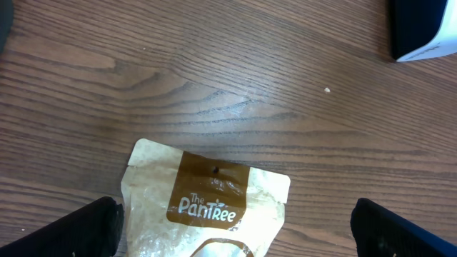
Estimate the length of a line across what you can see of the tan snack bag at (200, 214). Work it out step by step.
Real size ≈ 14.9 cm
Edges: (123, 194), (276, 234)
Size in pixels = √((276 − 123)² + (234 − 194)²) = 158 px
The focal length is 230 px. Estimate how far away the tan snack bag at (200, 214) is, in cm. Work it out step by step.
Depth = focal length × real size / size in pixels = 230 × 14.9 / 158 = 21.7 cm
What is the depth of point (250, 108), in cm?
24.0
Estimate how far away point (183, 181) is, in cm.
20.8
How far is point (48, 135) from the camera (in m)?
0.202
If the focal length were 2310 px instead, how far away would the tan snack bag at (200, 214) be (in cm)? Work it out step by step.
Depth = focal length × real size / size in pixels = 2310 × 14.9 / 158 = 217.8 cm
